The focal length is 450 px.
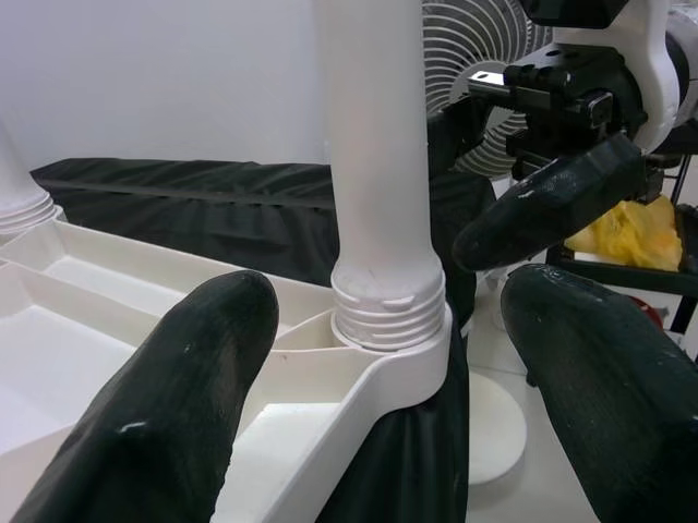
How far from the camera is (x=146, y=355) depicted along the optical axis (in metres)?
0.06

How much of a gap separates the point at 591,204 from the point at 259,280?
12.3 cm

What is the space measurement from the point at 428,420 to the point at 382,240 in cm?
8.0

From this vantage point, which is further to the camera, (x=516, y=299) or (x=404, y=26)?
(x=404, y=26)

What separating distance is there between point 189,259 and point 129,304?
4.1 cm

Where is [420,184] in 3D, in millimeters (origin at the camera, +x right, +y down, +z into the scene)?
(28, -31, 182)

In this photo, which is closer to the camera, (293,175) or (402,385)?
(402,385)

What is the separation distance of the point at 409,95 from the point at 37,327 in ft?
0.78

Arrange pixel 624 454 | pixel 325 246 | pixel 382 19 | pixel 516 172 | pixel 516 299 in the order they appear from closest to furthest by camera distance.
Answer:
pixel 624 454
pixel 516 299
pixel 382 19
pixel 516 172
pixel 325 246

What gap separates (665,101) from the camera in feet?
0.57

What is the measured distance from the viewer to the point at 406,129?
6.62 inches

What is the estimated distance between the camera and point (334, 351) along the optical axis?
0.632 feet

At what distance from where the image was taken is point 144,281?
0.27 m

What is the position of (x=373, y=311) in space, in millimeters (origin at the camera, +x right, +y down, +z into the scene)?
(9, 23, 195)

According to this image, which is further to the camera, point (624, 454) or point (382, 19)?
point (382, 19)

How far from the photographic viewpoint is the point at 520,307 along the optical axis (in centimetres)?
9.4

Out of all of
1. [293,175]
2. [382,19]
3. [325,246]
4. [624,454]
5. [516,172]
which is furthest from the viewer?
[293,175]

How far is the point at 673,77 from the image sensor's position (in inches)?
6.78

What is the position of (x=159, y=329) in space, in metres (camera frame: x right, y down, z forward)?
(-0.031, 0.011, 0.070)

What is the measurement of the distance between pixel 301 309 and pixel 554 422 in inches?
6.70

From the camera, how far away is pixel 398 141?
0.554ft

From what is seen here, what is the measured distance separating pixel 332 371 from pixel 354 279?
42 mm

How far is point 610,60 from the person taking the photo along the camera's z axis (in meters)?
0.17
